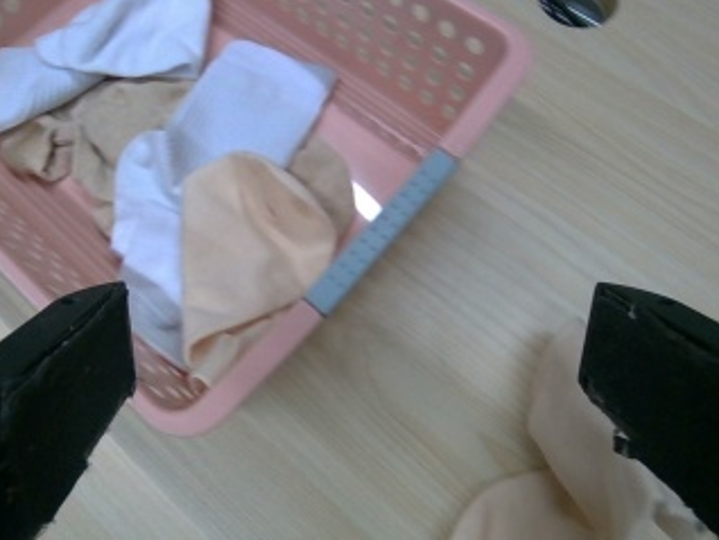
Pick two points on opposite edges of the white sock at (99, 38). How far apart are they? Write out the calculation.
True span ≈ 10.4 cm
Edges: (37, 38), (206, 38)
Span in the image = 206 − 37 = 169 px
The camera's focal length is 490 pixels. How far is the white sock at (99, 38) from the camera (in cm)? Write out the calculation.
Depth = focal length × true span / span in the image = 490 × 10.4 / 169 = 30.2 cm
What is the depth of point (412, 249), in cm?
26.5
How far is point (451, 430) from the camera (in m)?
0.237
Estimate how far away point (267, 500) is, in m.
0.232
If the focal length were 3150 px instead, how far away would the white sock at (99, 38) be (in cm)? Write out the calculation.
Depth = focal length × true span / span in the image = 3150 × 10.4 / 169 = 193.8 cm
